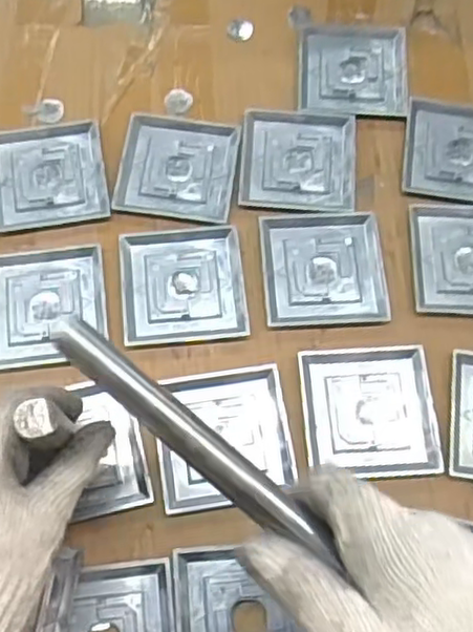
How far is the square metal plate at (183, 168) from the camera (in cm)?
55.8
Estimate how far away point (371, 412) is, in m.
0.486
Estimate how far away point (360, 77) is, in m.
0.593
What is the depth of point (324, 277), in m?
0.527
